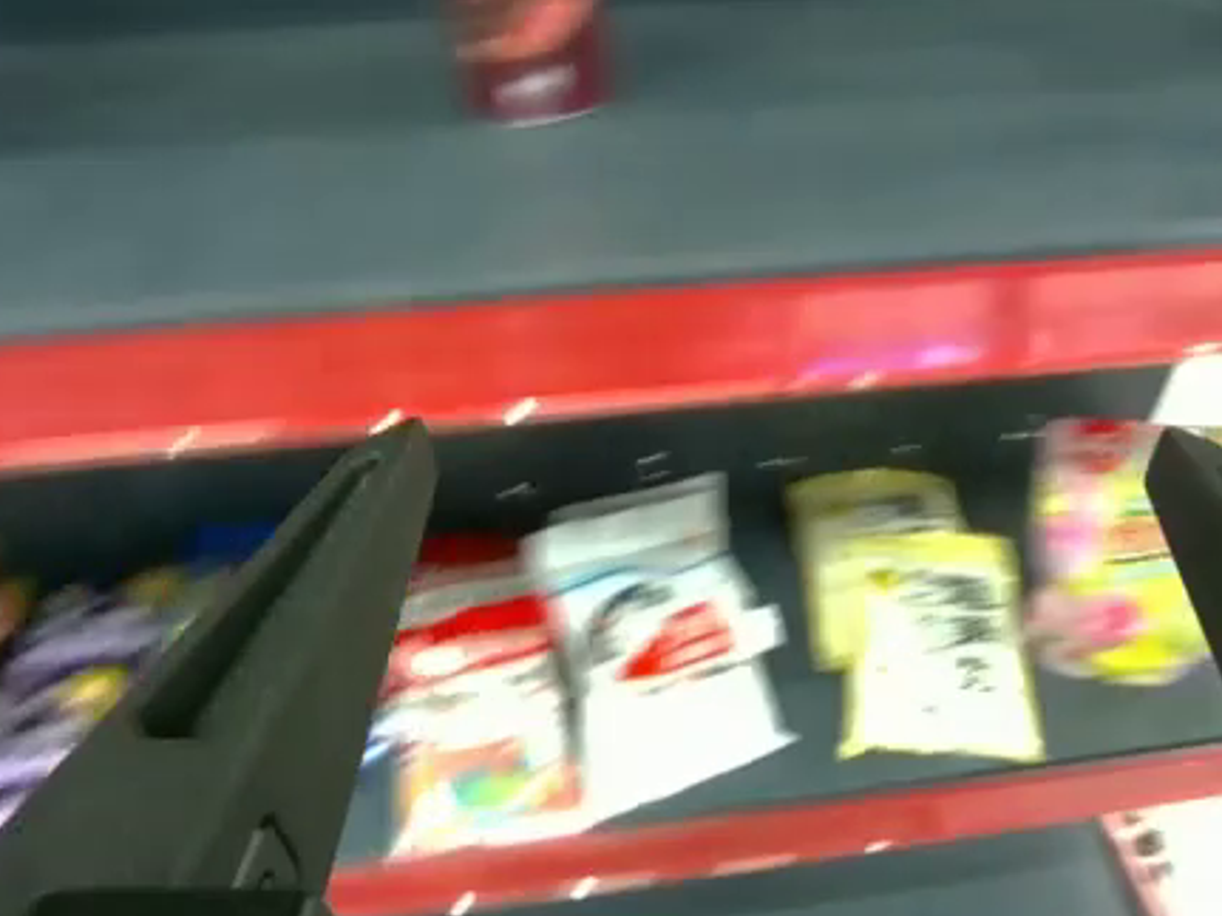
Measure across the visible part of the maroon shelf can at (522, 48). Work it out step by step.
Actual size ≈ 6.8 cm
Edge pixels: (455, 48), (605, 48)
Size in pixels = 605 - 455 = 150 px
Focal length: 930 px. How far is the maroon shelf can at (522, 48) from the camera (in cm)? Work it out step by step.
Distance from the camera = focal length × actual size / size in pixels = 930 × 6.8 / 150 = 42.2 cm
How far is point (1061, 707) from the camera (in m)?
0.673
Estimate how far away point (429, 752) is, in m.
0.625
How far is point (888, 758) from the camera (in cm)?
64.4
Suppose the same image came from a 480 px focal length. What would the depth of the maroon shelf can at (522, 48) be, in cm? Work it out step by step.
Distance from the camera = focal length × actual size / size in pixels = 480 × 6.8 / 150 = 21.8 cm
